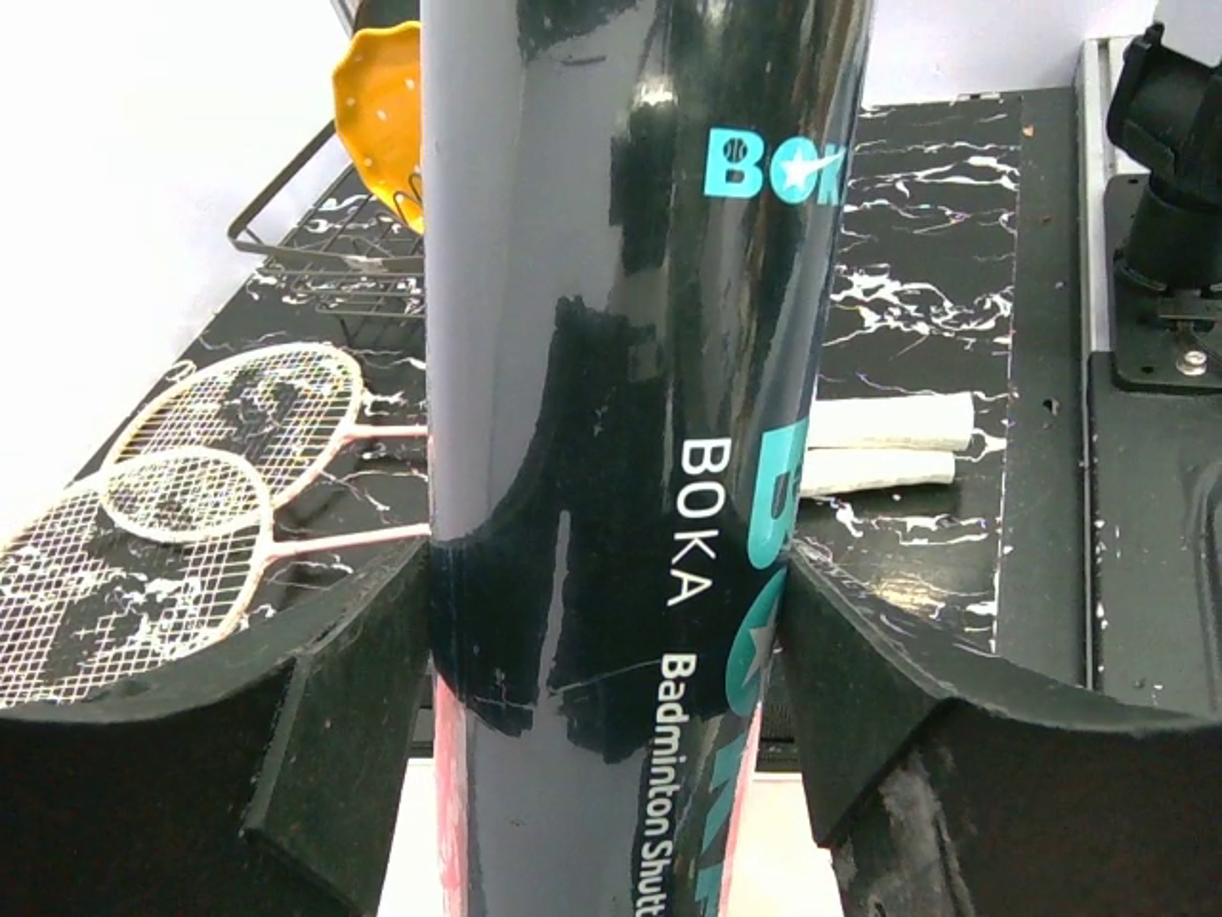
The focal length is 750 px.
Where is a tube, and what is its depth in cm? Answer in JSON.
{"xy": [638, 161], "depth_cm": 8.6}
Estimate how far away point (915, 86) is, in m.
0.697
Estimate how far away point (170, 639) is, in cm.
47.8
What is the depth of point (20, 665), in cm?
48.9
